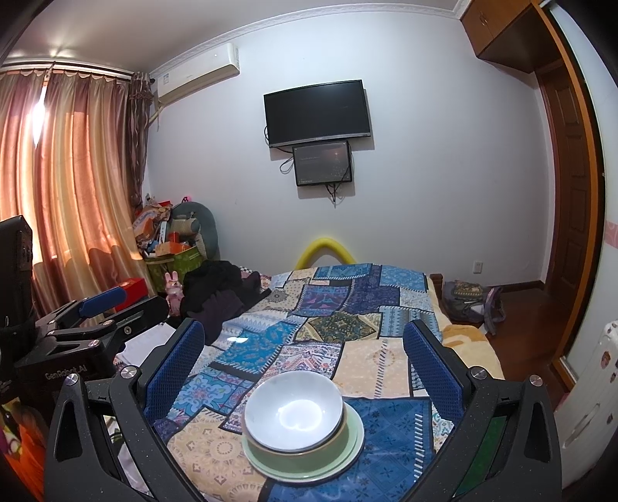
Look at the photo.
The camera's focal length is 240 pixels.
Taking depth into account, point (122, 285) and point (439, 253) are 2.08 meters apart.
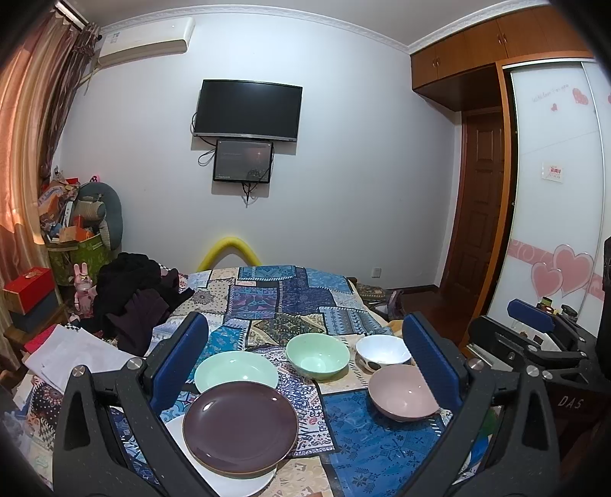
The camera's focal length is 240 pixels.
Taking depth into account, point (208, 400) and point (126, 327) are 0.43 meters apart.
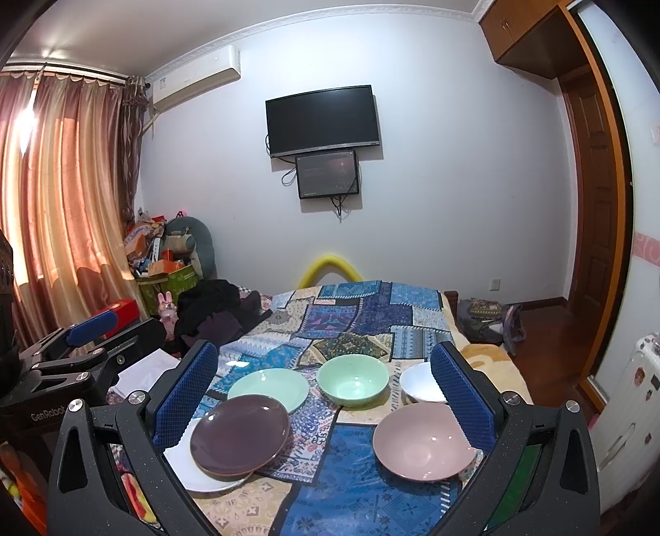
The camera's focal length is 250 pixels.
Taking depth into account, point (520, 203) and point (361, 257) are 1.30 meters apart.
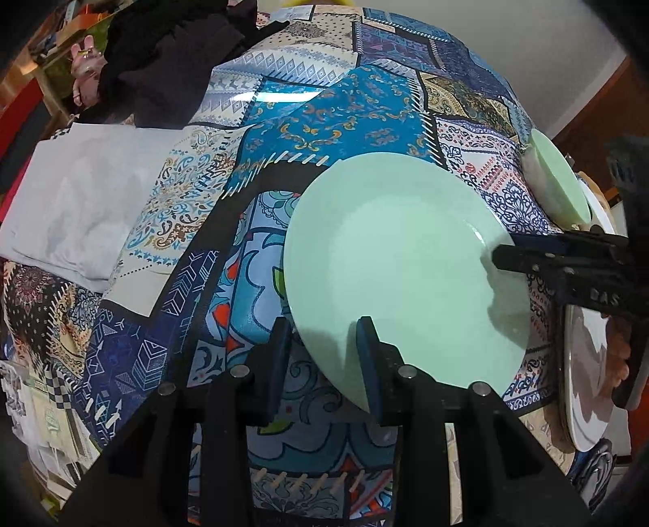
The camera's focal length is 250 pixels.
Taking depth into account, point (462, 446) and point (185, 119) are 0.42 meters apart.
